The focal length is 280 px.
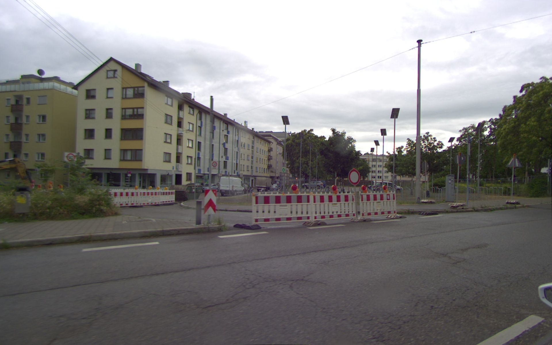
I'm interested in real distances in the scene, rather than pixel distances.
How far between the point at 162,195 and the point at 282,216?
602 inches

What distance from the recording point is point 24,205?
942 centimetres

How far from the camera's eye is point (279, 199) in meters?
9.43

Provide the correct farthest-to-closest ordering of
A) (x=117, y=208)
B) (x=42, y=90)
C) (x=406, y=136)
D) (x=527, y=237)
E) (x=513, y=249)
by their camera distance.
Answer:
(x=42, y=90) → (x=406, y=136) → (x=117, y=208) → (x=527, y=237) → (x=513, y=249)

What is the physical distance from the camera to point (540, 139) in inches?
1181

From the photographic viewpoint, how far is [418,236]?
732 centimetres

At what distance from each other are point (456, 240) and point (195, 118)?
48747 millimetres

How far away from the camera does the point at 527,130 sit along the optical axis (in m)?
27.0

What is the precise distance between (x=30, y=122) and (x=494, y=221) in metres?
57.2

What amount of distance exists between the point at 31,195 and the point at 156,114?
32.5 meters

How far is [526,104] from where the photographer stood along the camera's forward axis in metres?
32.3

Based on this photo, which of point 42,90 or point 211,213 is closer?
point 211,213

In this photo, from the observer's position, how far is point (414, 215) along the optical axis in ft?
39.8

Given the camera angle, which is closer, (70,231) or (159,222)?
(70,231)

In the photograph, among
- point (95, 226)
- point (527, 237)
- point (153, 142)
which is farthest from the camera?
point (153, 142)

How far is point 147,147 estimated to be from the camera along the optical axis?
38.6 metres

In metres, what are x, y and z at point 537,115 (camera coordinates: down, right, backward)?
(-5.42, 24.69, -26.90)

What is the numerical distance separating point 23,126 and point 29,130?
142cm

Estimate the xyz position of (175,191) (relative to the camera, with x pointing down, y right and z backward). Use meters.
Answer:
(1.53, -9.63, -26.50)

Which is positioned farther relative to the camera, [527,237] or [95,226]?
[95,226]

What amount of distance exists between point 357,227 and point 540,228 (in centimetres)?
559

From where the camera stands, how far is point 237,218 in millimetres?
11549

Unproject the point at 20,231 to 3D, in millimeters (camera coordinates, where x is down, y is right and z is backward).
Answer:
(1445, -6816, -7499)
